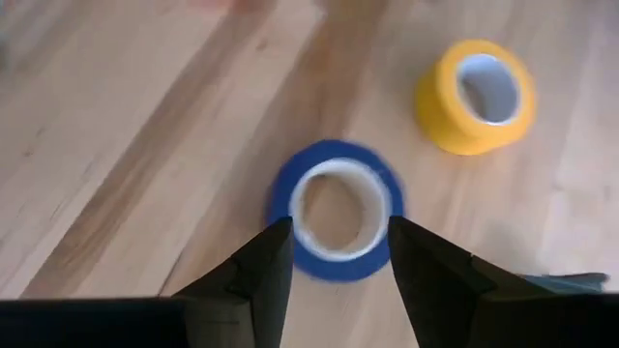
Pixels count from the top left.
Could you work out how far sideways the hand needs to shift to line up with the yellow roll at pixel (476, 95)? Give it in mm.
Maybe 89 mm to the right.
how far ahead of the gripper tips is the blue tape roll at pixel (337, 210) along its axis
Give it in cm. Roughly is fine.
The blue tape roll at pixel (337, 210): 5 cm.
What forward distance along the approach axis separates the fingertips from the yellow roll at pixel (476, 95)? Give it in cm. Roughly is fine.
10 cm or so.
